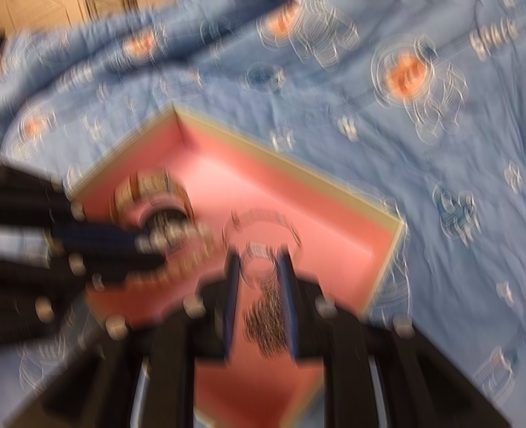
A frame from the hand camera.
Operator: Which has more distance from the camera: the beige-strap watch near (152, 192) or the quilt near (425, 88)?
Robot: quilt
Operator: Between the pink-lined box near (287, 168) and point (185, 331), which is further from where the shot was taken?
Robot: pink-lined box near (287, 168)
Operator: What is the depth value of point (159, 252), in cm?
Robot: 12.3
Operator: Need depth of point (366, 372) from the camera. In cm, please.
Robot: 5.4
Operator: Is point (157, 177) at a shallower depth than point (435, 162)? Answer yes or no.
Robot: yes
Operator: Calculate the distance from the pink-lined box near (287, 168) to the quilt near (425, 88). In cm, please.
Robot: 16.5
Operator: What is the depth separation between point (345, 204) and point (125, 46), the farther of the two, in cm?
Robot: 10.2
